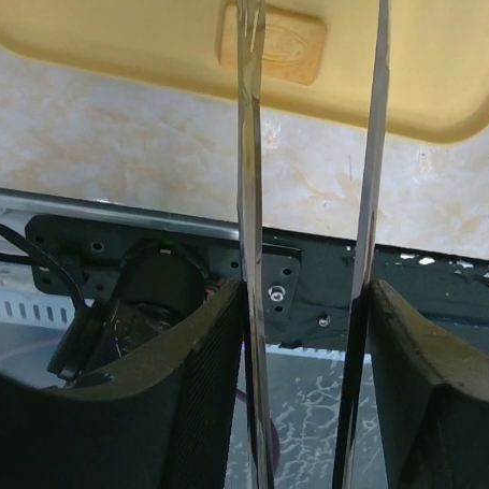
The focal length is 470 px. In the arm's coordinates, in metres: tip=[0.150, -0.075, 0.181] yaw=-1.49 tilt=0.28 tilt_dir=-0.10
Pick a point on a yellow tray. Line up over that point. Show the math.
Yellow tray: pixel (129, 26)
Spot straight below the gripper: (293, 113)
Offset right in the image: about -0.090 m
Offset up in the image: about 0.050 m
Image right, in the arm's axes = (cos(yaw), sin(yaw)) = (cos(-1.49), sin(-1.49)) = (0.081, -0.997)
Image up, in the arm's axes = (-sin(yaw), cos(yaw)) = (0.997, 0.081)
Move = offset right * image right + offset up * image up = -0.090 * (0.081, -0.997) + 0.050 * (0.997, 0.081) = (0.043, 0.094) m
New position = tip + move = (0.150, -0.075) + (0.043, 0.094) = (0.193, 0.019) m
Distance to move = sqrt(0.043^2 + 0.094^2) = 0.103 m
Lined up already (within 0.02 m)? 0.103 >= 0.02, so no
